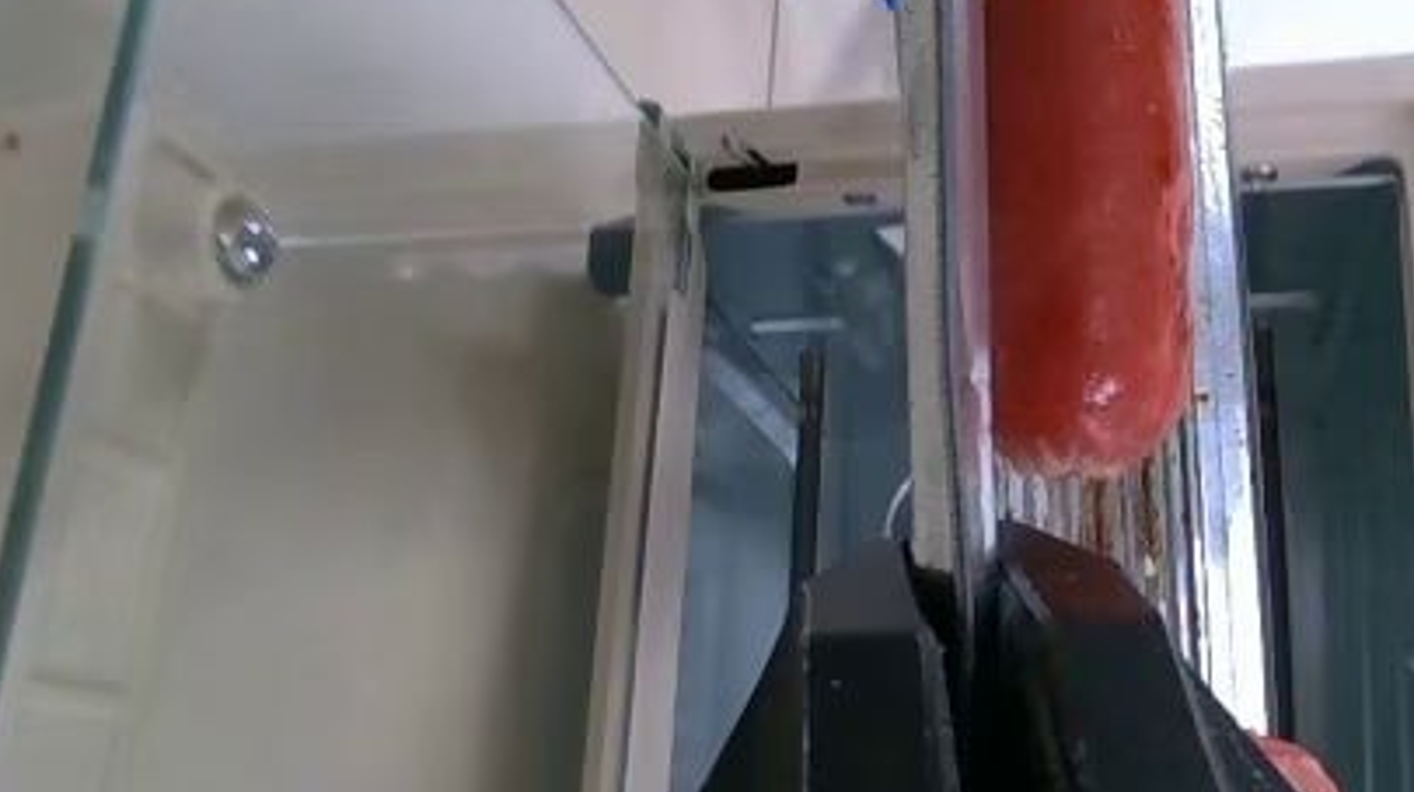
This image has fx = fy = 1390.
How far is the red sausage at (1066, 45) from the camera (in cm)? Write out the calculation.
Physical size ~ 1.5 cm
Edges: (985, 48), (1184, 43)
Size in the image = sqrt((1184 - 985)**2 + (48 - 43)**2) = 199 px
Depth = focal length * physical size / size in the image = 1390 * 1.5 / 199 = 10.5 cm
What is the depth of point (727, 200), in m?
0.275
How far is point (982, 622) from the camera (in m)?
0.085
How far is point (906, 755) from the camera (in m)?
0.067
